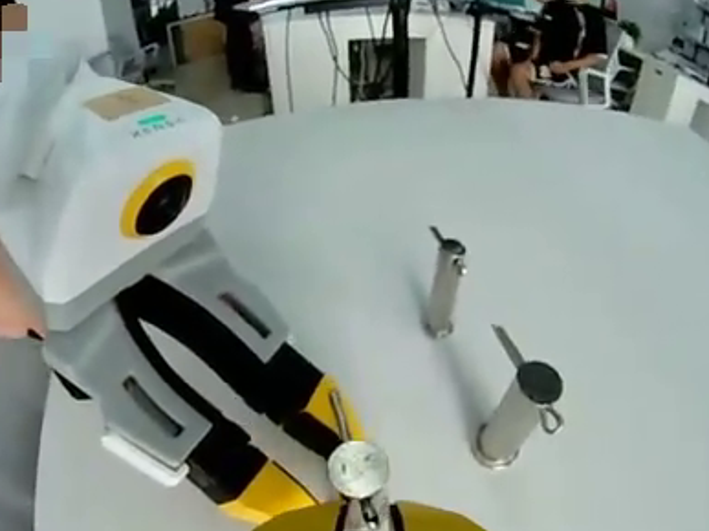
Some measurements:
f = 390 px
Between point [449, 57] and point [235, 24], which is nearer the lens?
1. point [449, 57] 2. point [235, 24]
1. point [449, 57]
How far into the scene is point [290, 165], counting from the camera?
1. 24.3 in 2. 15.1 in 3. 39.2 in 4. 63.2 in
2. 15.1 in
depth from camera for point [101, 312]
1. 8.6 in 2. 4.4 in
2. 4.4 in
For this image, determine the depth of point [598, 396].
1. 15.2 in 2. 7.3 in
2. 7.3 in
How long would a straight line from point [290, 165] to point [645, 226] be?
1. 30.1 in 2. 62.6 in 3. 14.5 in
3. 14.5 in
